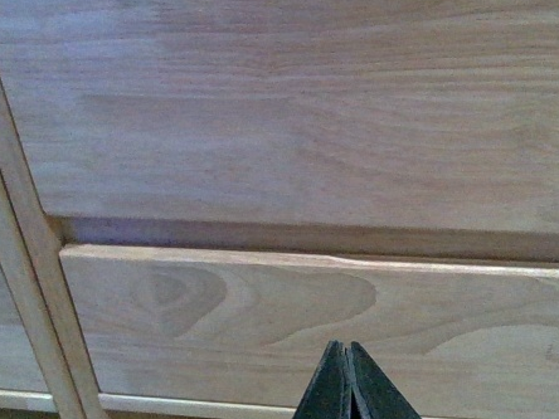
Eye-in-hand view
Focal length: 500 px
### Distance of the drawers at [476, 349] relative to the spot at pixel [18, 368], in cm? A rough figure will do. Return JSON.
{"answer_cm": 37}

### Taking depth into account, what's the distance between the spot at pixel [438, 189] and the spot at pixel [86, 302], in cm? A rough figure will do. Return JSON.
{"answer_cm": 27}

### How far off is the drawers at [476, 349] from whoever took this picture, in cm? A rough figure will do. Return JSON.
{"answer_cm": 35}

